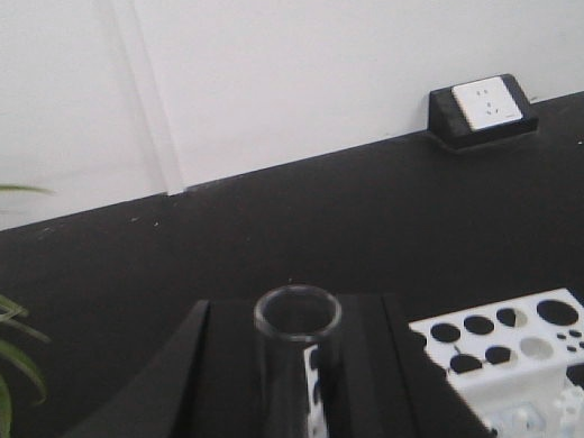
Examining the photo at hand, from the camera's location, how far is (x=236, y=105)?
2.708 ft

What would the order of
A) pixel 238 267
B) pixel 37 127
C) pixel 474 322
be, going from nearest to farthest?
pixel 474 322 < pixel 238 267 < pixel 37 127

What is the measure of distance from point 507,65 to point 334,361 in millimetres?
941

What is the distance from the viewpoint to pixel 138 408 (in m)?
0.081

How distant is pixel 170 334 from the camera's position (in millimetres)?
614

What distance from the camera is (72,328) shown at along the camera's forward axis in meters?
0.641

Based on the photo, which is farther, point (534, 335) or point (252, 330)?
point (534, 335)

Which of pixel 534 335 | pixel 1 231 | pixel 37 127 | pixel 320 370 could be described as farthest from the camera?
pixel 1 231

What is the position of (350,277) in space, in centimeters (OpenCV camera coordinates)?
(7.0, 7.0, 65.5)

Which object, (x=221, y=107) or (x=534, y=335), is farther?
(x=221, y=107)

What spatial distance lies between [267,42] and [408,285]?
403mm

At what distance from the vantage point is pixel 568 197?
73.8 centimetres

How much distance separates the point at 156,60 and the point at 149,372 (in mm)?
727

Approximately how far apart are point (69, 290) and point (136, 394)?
2.190 ft

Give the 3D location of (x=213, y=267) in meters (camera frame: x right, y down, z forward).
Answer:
(-0.099, 0.062, 0.701)

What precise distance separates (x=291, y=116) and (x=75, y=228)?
1.199ft

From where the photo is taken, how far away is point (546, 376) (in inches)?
16.37

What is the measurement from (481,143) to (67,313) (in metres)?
0.648

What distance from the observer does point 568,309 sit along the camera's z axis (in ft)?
1.524

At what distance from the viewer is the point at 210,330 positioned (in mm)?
112

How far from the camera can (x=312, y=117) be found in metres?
0.872

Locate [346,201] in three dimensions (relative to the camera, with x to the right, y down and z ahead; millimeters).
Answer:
(78, -25, 789)
